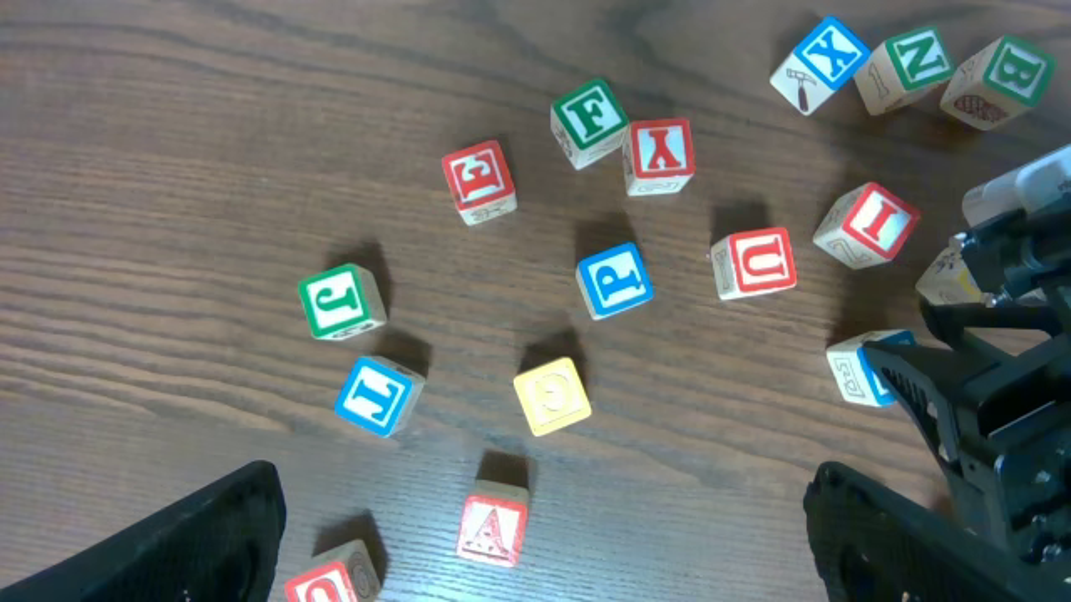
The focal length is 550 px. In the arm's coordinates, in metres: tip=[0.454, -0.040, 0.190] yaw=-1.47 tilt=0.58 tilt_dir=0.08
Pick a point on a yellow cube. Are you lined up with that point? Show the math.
Yellow cube: at (548, 385)
Spot straight below the gripper: (531, 413)
Offset right in the image ~ 0.007 m
Offset up in the image ~ 0.013 m
Image right, in the arm's axes = (cos(yaw), sin(yaw)) = (cos(-1.47), sin(-1.47)) = (0.101, -0.995)
Image up, in the arm's axes = (-sin(yaw), cos(yaw)) = (0.995, 0.101)
Move = offset right * image right + offset up * image up = 0.007 * (0.101, -0.995) + 0.013 * (0.995, 0.101) = (0.014, -0.006) m
New position = tip + move = (0.454, -0.040) + (0.014, -0.006) = (0.468, -0.046) m
Length of the move = sqrt(0.014**2 + (-0.006)**2) = 0.015 m
Lined up (within 0.02 m)? 0.015 < 0.02, so yes
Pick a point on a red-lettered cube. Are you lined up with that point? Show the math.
Red-lettered cube: at (474, 166)
Spot straight below the gripper: (531, 413)
Offset right in the image ~ -0.030 m
Offset up in the image ~ 0.122 m
Image right, in the arm's axes = (cos(yaw), sin(yaw)) = (cos(-1.47), sin(-1.47)) = (0.101, -0.995)
Image up, in the arm's axes = (-sin(yaw), cos(yaw)) = (0.995, 0.101)
Move = offset right * image right + offset up * image up = -0.030 * (0.101, -0.995) + 0.122 * (0.995, 0.101) = (0.118, 0.042) m
New position = tip + move = (0.454, -0.040) + (0.118, 0.042) = (0.572, 0.002) m
Length of the move = sqrt(0.118**2 + 0.042**2) = 0.125 m
Lined up (within 0.02 m)? 0.125 >= 0.02, so no
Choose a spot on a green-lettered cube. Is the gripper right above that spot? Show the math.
Green-lettered cube: at (340, 291)
Spot straight below the gripper: (531, 413)
Offset right in the image ~ -0.095 m
Offset up in the image ~ 0.058 m
Image right, in the arm's axes = (cos(yaw), sin(yaw)) = (cos(-1.47), sin(-1.47)) = (0.101, -0.995)
Image up, in the arm's axes = (-sin(yaw), cos(yaw)) = (0.995, 0.101)
Move = offset right * image right + offset up * image up = -0.095 * (0.101, -0.995) + 0.058 * (0.995, 0.101) = (0.048, 0.100) m
New position = tip + move = (0.454, -0.040) + (0.048, 0.100) = (0.502, 0.060) m
Length of the move = sqrt(0.048**2 + 0.100**2) = 0.111 m
Lined up (within 0.02 m)? 0.111 >= 0.02, so no
